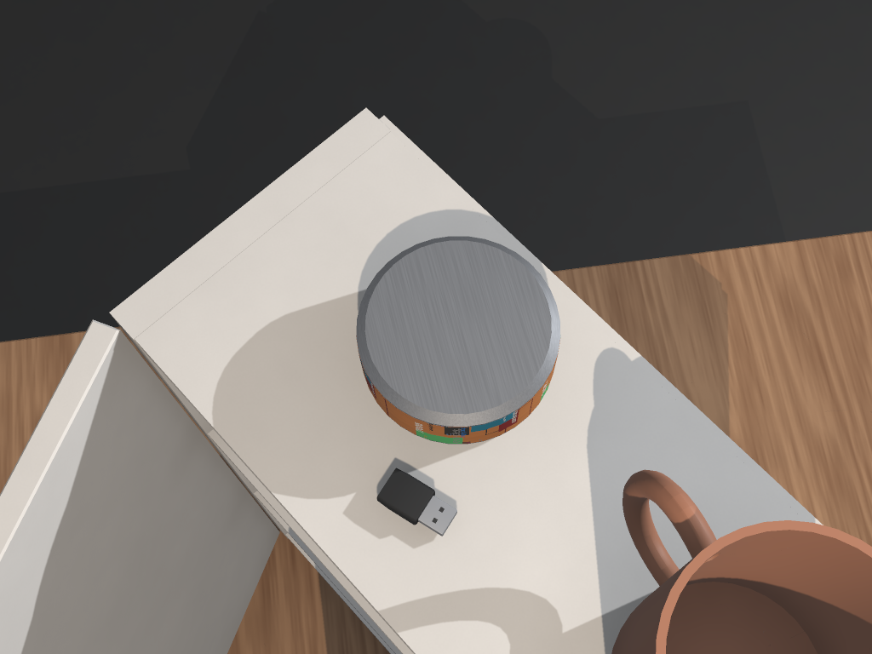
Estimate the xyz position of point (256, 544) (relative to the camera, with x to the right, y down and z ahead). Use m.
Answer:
(-0.142, 0.173, 0.881)

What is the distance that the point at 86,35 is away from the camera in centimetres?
205.4

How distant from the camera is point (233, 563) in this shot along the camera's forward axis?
2.730ft

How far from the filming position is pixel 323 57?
2027 millimetres

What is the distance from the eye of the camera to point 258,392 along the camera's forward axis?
48.6 cm

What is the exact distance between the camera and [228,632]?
0.890 metres

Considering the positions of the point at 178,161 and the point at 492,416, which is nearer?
the point at 492,416

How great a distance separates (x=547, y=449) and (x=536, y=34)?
167.5cm

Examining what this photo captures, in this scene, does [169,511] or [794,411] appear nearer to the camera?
[169,511]

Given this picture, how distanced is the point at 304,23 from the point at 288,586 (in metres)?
1.371

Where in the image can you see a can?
(458, 339)

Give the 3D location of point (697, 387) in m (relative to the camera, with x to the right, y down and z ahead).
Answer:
(0.233, 0.054, 0.990)

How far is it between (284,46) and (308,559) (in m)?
1.331

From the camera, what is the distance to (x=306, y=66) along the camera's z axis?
2.020 metres

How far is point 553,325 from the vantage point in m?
0.458

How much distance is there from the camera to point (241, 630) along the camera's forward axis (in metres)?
0.921

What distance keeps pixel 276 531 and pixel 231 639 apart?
9.4 centimetres

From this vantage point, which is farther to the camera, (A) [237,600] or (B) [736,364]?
(B) [736,364]
